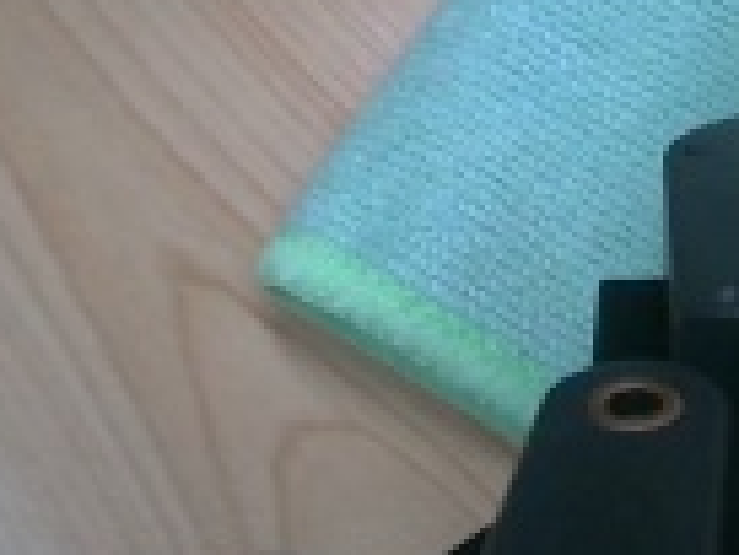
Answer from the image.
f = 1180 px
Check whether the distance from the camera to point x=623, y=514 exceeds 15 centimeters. No.
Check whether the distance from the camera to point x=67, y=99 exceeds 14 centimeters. Yes.
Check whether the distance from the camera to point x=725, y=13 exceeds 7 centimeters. Yes.
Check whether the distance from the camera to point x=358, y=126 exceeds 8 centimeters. Yes.
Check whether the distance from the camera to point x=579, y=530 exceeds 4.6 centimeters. Yes.
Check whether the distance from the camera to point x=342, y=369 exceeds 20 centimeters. No.
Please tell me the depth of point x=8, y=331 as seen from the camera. 17.7 centimeters or so.
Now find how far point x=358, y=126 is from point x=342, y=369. 3.4 centimeters
